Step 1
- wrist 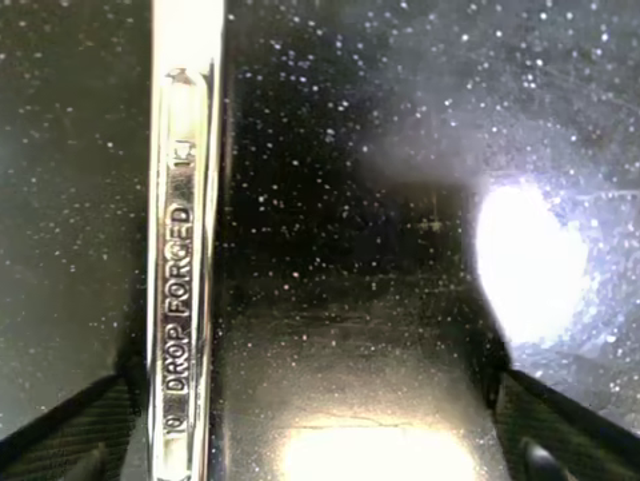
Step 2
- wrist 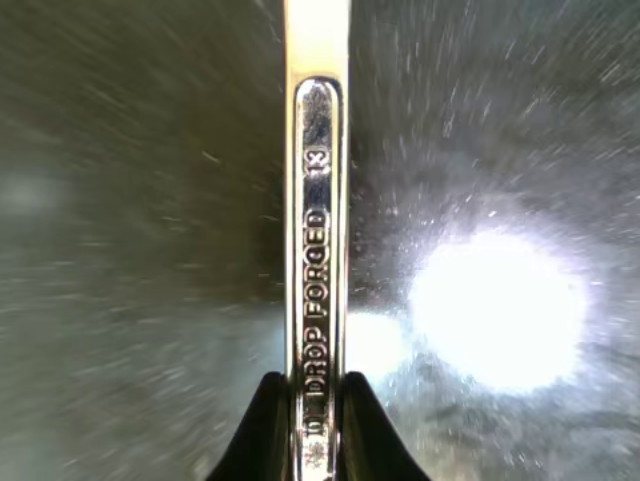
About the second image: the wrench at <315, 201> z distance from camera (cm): 7.3
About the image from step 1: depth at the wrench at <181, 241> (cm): 8.5
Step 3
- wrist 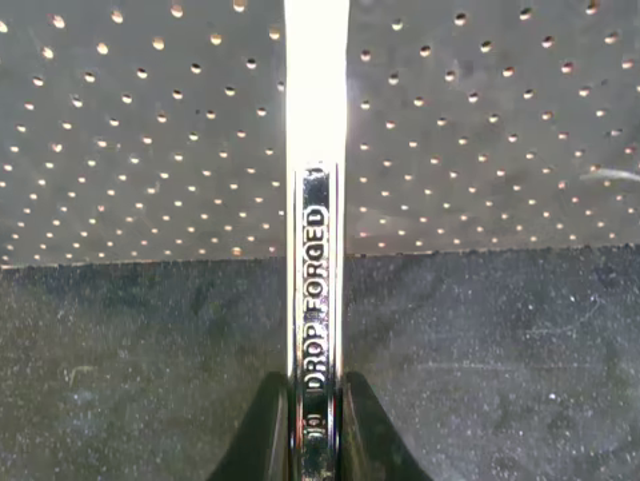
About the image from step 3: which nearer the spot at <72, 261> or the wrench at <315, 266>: wrench at <315, 266>
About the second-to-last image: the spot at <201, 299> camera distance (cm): 15.1
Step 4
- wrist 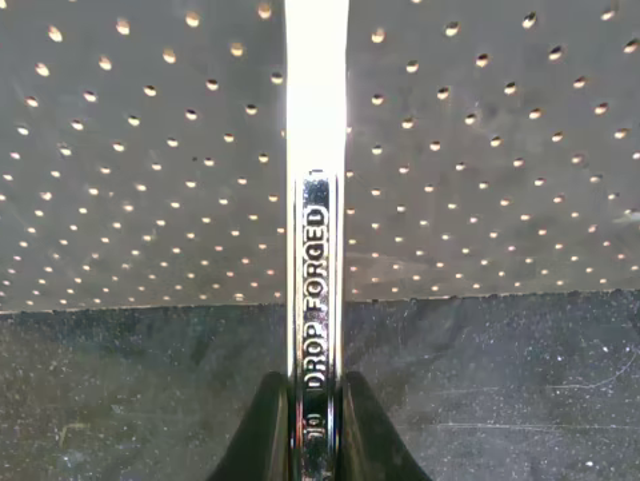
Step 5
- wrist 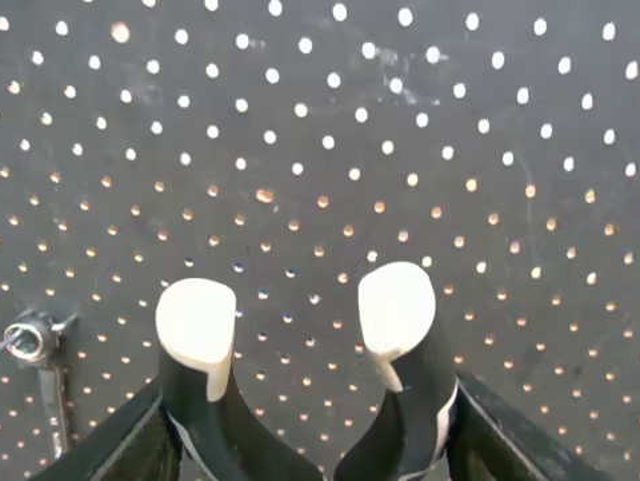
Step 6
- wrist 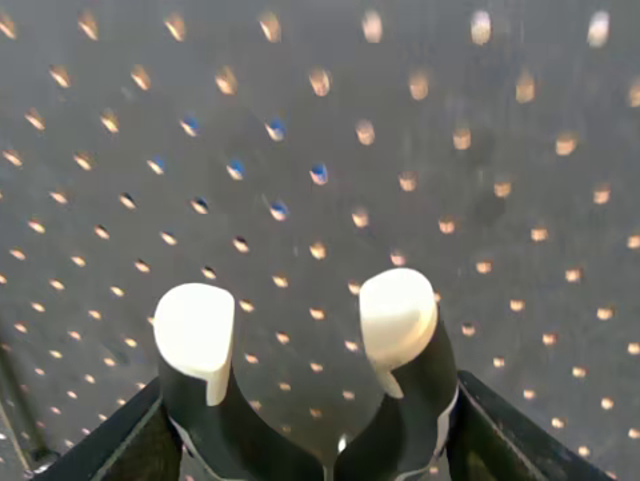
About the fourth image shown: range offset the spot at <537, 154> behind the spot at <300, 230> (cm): 12.0
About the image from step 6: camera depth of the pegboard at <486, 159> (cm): 12.0
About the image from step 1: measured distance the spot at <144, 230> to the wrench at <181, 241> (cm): 0.8
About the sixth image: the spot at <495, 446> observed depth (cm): 6.9
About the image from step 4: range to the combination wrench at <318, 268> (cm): 7.7
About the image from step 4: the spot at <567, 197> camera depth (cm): 21.8
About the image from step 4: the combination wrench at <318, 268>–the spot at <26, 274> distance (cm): 27.8
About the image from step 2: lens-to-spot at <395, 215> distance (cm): 14.4
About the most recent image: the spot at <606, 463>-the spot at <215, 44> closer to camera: spot at <215, 44>
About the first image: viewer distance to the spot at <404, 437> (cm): 10.3
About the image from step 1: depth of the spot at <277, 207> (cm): 8.5
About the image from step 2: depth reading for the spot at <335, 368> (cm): 7.8
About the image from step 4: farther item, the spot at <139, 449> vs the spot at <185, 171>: spot at <139, 449>
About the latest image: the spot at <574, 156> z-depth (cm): 11.7
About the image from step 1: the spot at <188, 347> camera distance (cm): 9.2
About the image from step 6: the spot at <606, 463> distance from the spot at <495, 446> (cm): 14.0
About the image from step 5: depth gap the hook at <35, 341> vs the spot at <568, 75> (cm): 3.8
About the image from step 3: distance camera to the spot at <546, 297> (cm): 29.3
